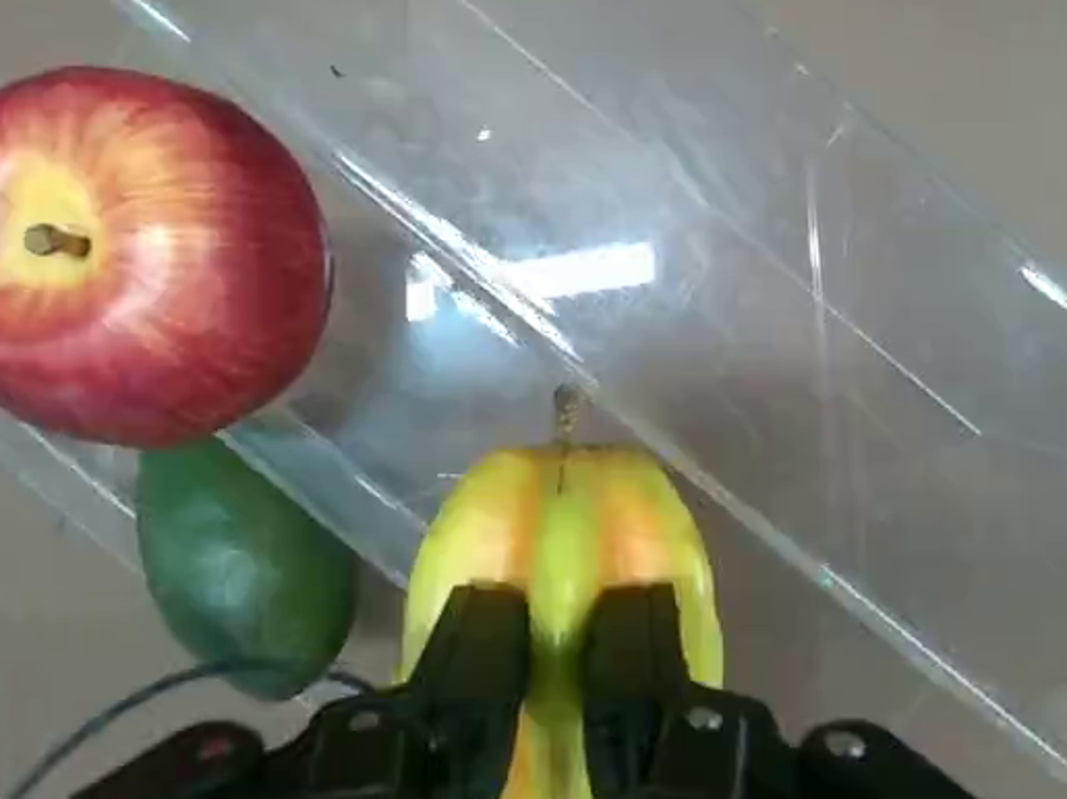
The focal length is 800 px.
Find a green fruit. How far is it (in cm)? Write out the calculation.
Location: (247, 572)
Endpoints: (135, 484), (336, 657)
Size in the image = √((336 − 135)² + (657 − 484)²) = 265 px
True size ≈ 7.9 cm
Depth = focal length × true size ÷ size in the image = 800 × 7.9 ÷ 265 = 23.8 cm
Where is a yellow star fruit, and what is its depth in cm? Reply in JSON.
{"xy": [564, 512], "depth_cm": 14.8}
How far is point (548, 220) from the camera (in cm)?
30.4
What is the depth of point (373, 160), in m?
0.303
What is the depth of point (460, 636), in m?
0.125
